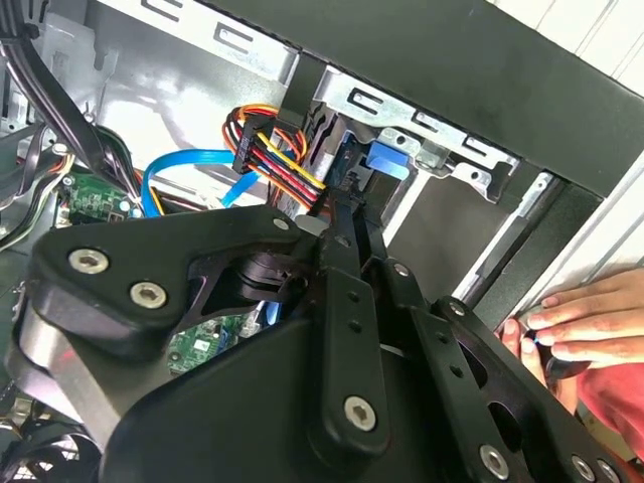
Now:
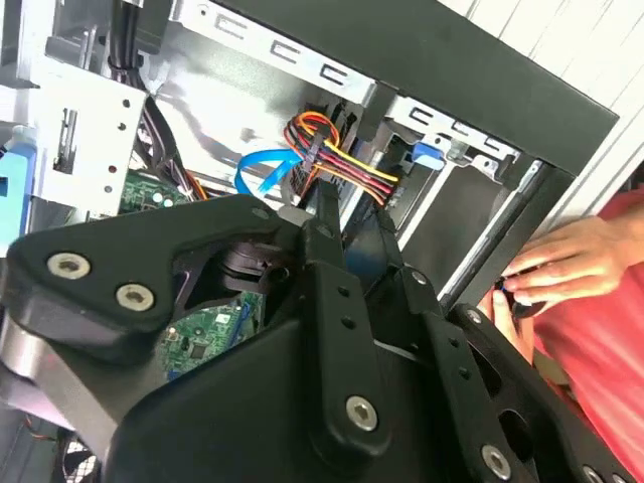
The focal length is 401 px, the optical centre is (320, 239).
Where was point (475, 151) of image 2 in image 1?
[456, 157]
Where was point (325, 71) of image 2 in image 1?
[222, 34]
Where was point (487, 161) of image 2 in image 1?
[475, 172]
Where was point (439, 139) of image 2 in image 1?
[402, 137]
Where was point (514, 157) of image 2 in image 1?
[510, 167]
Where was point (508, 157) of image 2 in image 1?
[501, 166]
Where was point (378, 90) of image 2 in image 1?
[303, 62]
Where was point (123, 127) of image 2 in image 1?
out of view
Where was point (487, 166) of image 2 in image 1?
[476, 179]
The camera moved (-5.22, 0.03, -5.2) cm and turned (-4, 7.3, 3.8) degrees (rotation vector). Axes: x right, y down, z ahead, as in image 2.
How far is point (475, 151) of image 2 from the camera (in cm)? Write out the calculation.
Match in image 1: (456, 157)
Lens distortion: small
With the camera's turn undone = (456, 157) rotated by (4, -7.3, -3.8) degrees = (396, 124)
Disparity in x = 396 − 475 = -79 px
Pixels from centre = 396 − 320 = 76 px
Depth = (focal length × move right − pixels from centre × move ahead) / disparity = (401 × (-5.22) − 76 × (-5.2)) / (-79) = (-2093.22 − (-395.2)) / (-79) = -1698.02 / (-79) = 21.5 cm
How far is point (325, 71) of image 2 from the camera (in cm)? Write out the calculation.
Match in image 1: (222, 34)
Lens distortion: small
With the camera's turn undone = (222, 34) rotated by (4, -7.3, -3.8) degrees = (145, -3)
Disparity in x = 145 − 325 = -180 px
Pixels from centre = 145 − 320 = -175 px
Depth = (focal length × move right − pixels from centre × move ahead) / disparity = (401 × (-5.22) − (-175) × (-5.2)) / (-180) = (-2093.22 − 910) / (-180) = -3003.22 / (-180) = 16.7 cm
